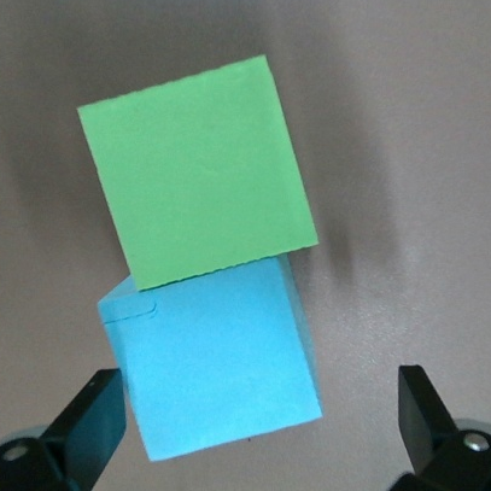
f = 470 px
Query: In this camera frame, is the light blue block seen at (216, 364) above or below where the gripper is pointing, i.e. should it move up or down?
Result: Up
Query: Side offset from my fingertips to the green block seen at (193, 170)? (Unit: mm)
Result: Left 19 mm
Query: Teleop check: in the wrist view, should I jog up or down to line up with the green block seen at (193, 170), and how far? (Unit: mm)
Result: Up 72 mm
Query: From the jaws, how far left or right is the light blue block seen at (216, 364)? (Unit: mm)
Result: Left 14 mm
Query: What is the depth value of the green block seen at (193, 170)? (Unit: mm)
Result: 138 mm
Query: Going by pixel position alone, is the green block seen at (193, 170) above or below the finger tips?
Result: Above
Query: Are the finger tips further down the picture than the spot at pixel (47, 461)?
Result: No
